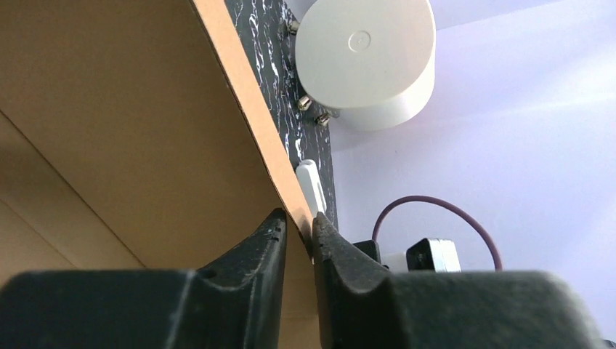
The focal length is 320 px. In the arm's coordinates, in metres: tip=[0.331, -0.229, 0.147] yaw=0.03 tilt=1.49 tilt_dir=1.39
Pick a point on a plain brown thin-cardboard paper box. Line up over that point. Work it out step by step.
Plain brown thin-cardboard paper box: pixel (134, 103)
Where the gripper would land: (230, 222)
Gap right in the image ≈ -0.060 m
Gap up in the image ≈ 0.035 m
Image right, in the arm's axes = (cos(yaw), sin(yaw)) = (cos(0.03), sin(0.03)) = (1.000, 0.030)
Image up, in the arm's axes = (-sin(yaw), cos(yaw)) = (-0.030, 1.000)
Move = gap right × image right + gap up × image up = -0.060 × (1.000, 0.030) + 0.035 × (-0.030, 1.000) = (-0.061, 0.033) m
New position = tip + move = (0.331, -0.229) + (-0.061, 0.033) = (0.270, -0.196) m
Length of the move = √((-0.061)² + 0.033²) = 0.069 m
Lined up already (within 0.02 m)? 0.069 ≥ 0.02, so no
